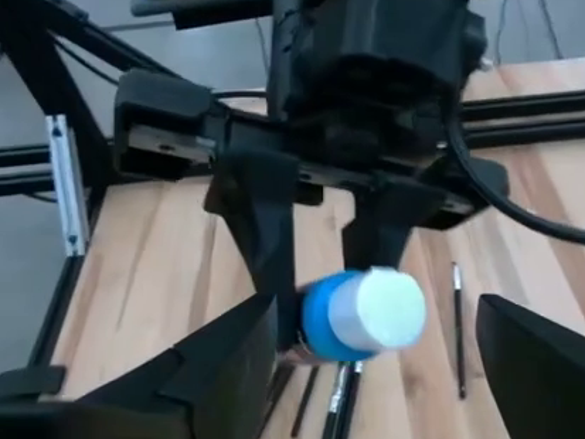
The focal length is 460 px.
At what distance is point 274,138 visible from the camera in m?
0.196

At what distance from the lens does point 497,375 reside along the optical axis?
0.291ft

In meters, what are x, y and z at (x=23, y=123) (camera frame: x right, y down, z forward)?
(-1.223, -0.435, 2.236)

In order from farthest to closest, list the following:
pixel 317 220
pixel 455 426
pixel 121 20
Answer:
1. pixel 121 20
2. pixel 317 220
3. pixel 455 426

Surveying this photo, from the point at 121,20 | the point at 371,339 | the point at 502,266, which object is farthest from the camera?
the point at 121,20

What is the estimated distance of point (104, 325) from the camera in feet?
1.517

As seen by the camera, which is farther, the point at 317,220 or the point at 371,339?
the point at 317,220

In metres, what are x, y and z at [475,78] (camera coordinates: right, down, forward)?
(0.263, -0.202, 0.644)

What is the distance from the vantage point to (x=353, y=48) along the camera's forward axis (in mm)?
157

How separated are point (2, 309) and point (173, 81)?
1639 millimetres

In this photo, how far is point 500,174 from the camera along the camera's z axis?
0.210 meters

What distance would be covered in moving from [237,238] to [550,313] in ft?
1.105

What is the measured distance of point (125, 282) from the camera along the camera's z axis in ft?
1.619

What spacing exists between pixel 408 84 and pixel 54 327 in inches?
17.06

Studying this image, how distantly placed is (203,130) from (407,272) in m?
0.318

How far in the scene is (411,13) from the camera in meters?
0.159

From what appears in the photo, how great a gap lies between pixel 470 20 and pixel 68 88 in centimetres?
45.2

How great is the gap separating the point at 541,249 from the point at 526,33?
235.8cm

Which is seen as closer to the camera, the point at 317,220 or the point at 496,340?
the point at 496,340

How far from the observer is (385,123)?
0.203 m

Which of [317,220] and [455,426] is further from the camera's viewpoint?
[317,220]

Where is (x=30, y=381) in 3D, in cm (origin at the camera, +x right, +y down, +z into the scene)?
(-22.9, 14.3, 42.2)

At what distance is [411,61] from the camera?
0.159 meters
